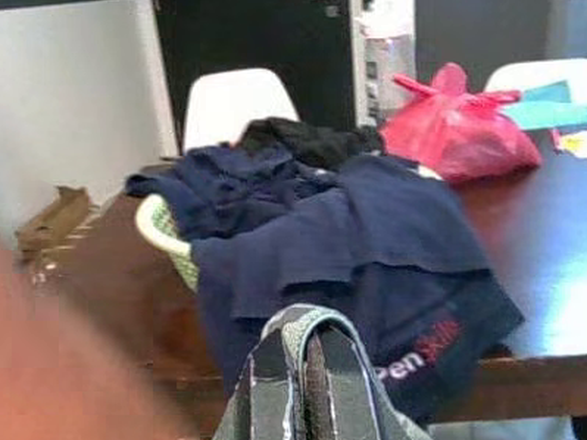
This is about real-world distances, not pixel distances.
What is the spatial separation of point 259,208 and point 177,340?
164 mm

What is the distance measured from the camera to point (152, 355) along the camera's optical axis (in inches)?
19.99

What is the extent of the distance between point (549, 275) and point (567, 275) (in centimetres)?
1.5

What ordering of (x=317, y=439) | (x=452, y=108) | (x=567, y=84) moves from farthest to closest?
(x=567, y=84) → (x=452, y=108) → (x=317, y=439)

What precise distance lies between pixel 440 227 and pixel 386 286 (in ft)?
0.24

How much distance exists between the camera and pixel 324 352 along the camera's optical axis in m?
0.09

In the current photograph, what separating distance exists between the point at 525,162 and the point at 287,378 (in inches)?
33.55

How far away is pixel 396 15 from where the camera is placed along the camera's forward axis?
2.904 feet

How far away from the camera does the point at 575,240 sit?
0.65m

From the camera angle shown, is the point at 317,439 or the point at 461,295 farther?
the point at 461,295

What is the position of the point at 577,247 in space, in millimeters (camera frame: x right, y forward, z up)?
(291, 630, -30)

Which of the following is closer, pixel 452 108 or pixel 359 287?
pixel 359 287

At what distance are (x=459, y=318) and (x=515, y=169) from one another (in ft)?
1.58

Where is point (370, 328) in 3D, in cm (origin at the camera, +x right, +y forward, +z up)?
(5.2, 41.3, -7.6)

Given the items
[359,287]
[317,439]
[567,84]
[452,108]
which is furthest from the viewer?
[567,84]

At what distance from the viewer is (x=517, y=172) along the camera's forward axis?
2.833 feet

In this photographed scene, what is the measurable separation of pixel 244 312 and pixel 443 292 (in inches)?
5.91

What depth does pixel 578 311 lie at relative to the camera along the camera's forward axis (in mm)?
524

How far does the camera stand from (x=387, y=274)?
0.43m

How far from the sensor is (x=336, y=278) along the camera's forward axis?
409mm

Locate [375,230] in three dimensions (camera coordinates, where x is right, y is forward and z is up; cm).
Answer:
(6.0, 44.5, -0.8)

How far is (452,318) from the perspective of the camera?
448mm

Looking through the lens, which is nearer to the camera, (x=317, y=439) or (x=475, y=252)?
(x=317, y=439)
